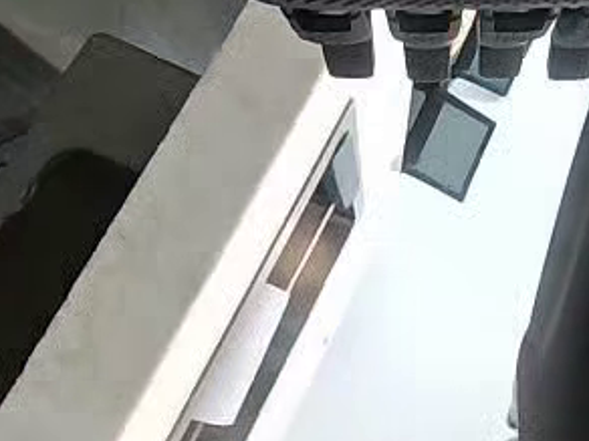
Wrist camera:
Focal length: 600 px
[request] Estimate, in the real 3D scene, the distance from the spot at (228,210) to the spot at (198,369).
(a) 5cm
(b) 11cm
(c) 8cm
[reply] b
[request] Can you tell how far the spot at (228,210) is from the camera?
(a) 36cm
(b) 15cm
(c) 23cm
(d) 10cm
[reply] a
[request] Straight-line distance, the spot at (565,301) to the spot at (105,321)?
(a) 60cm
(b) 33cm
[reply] b
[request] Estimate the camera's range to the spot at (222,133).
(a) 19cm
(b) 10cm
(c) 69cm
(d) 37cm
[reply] d
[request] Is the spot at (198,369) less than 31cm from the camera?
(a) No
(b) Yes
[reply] a
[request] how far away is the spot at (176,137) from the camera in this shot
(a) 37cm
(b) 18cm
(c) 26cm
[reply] a
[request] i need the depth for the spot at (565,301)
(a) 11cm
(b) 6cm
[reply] b
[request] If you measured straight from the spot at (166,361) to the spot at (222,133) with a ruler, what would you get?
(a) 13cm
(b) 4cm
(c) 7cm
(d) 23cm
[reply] a
